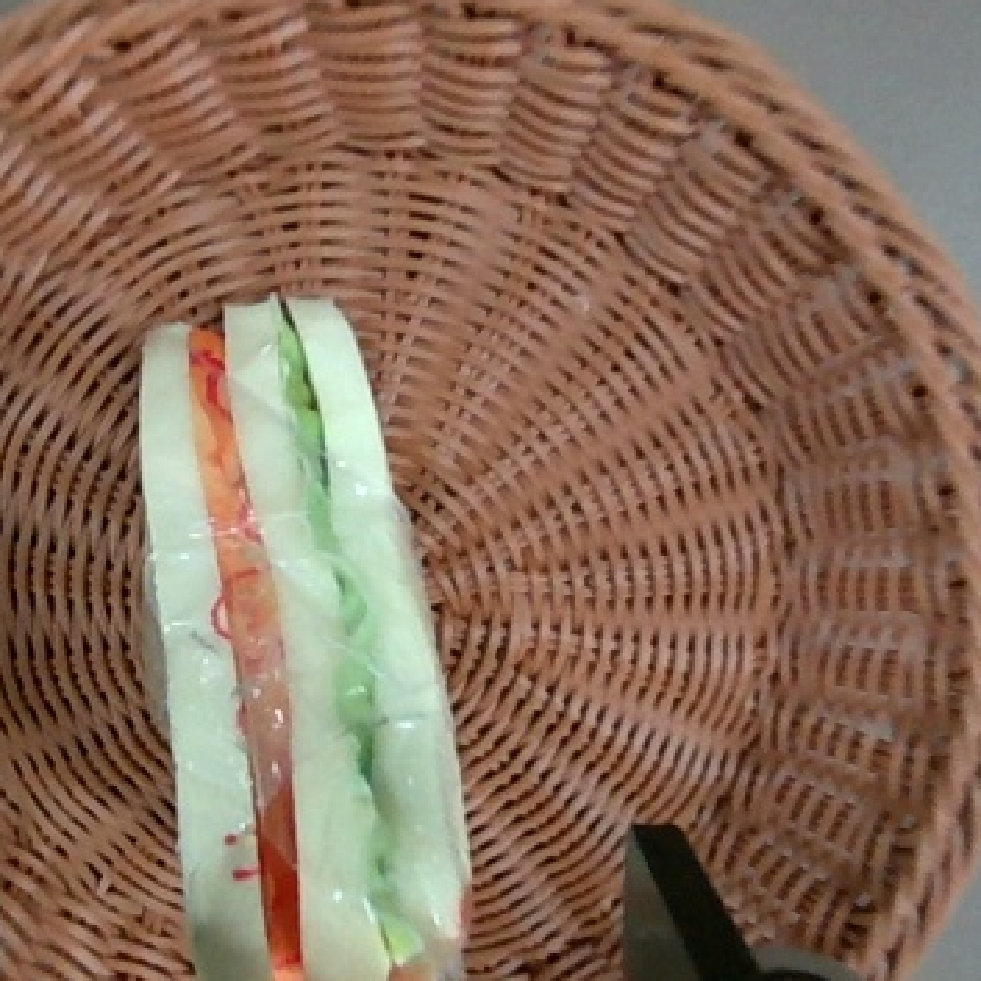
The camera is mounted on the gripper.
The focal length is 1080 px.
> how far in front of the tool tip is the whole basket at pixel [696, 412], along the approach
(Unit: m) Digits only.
0.113
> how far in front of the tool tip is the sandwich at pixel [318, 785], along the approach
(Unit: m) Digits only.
0.014
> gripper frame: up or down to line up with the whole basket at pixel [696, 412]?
up
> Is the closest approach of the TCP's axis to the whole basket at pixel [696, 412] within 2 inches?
No
